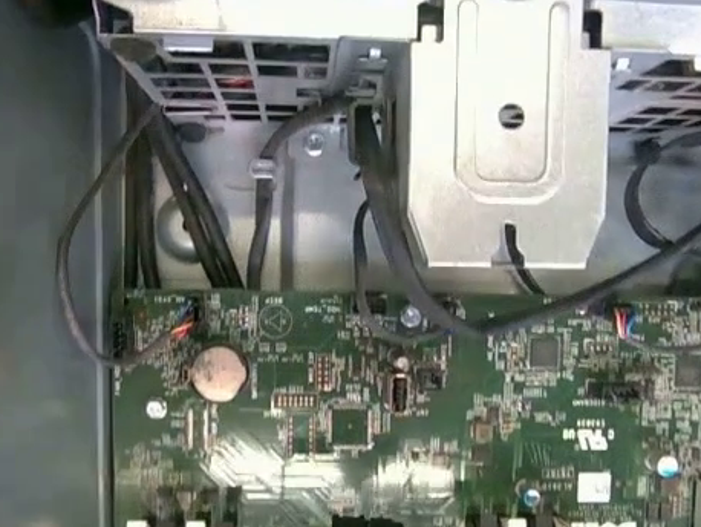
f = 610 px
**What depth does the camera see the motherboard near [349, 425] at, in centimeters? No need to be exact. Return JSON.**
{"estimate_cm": 23}

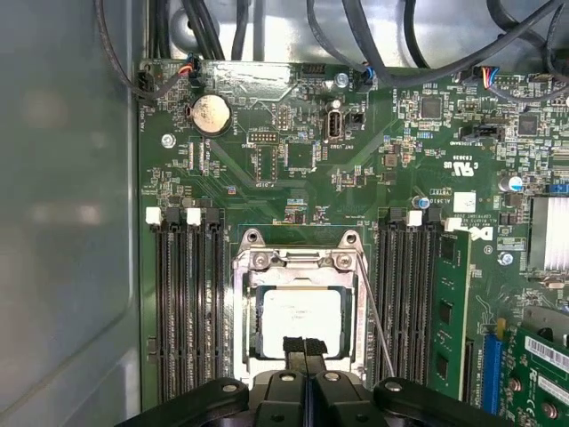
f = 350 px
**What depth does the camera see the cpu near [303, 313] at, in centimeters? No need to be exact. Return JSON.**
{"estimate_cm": 20}

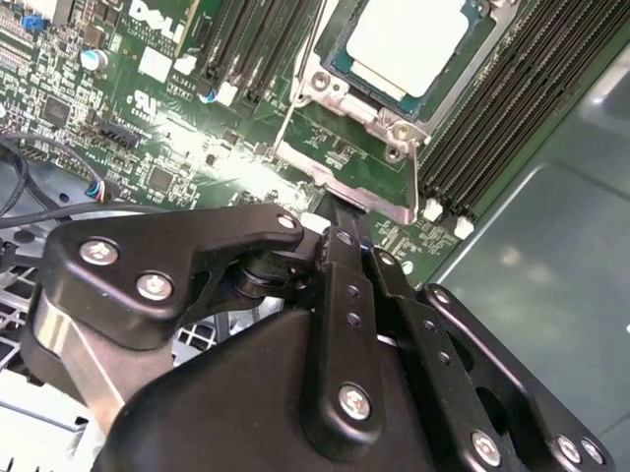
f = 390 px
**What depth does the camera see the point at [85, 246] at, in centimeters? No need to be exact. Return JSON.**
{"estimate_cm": 7}

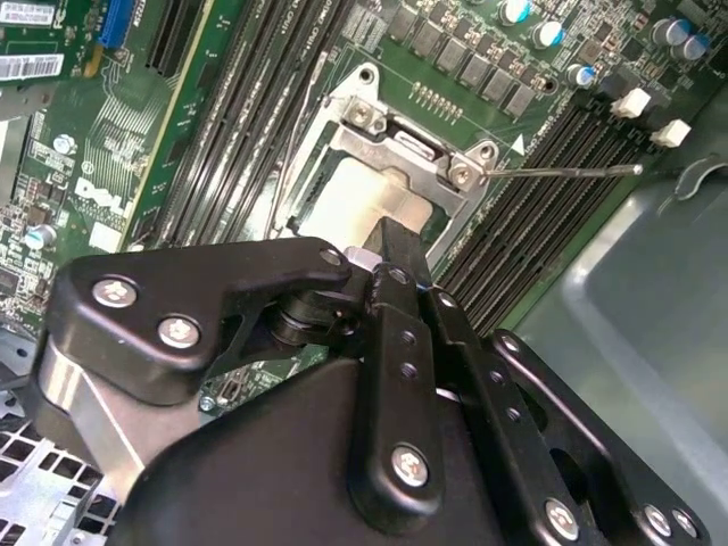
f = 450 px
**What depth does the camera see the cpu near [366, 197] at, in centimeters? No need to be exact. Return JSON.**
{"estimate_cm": 18}

